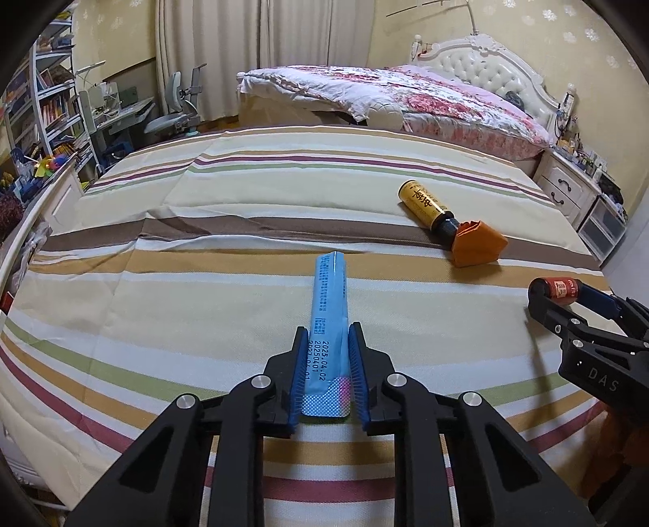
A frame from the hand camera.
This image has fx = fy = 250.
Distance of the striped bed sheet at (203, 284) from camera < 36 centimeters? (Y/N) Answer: Y
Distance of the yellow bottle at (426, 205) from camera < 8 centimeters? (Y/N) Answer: N
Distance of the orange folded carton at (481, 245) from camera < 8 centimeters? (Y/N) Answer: N
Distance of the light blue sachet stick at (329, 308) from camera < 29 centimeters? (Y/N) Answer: Y
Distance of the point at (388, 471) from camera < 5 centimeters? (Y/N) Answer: N
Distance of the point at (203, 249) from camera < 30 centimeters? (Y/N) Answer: Y
